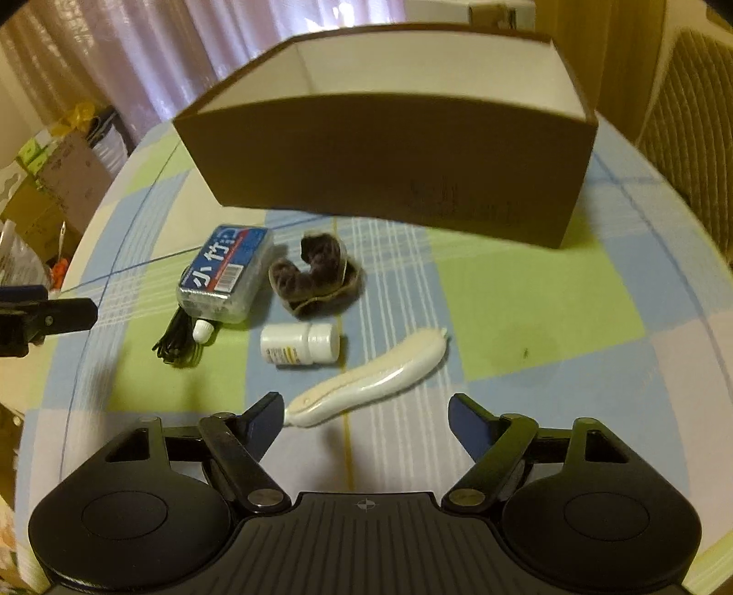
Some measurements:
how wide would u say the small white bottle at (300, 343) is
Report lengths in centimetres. Around 2.7 cm across.
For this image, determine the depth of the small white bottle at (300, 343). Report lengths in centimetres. It's about 20.0 cm away.
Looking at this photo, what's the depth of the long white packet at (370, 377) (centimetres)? The long white packet at (370, 377) sits about 19.3 cm away.
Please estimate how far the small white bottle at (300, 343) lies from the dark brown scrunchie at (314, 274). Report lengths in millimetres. About 46 mm, straight-line.
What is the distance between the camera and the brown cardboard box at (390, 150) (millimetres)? Estimated at 210 mm.
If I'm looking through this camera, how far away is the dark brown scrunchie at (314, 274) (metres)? It's about 0.214 m away.
